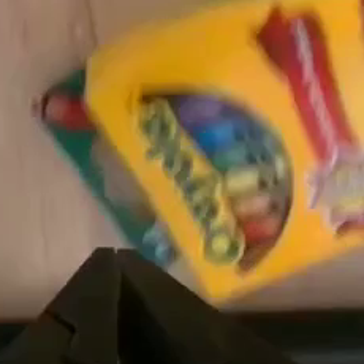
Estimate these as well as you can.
Next: the crayon box at (317, 114) or pixel (70, 307), which is closer to the camera? Reply in plain English. pixel (70, 307)
Next: pixel (238, 358) or pixel (196, 125), which is closer to the camera? Reply in plain English. pixel (238, 358)
i need the depth for pixel (129, 130)
A rough figure will do. Reply in plain English. Depth: 12 cm.
Depth reading at pixel (195, 48)? A rough figure will do. Reply in plain English. Depth: 11 cm.
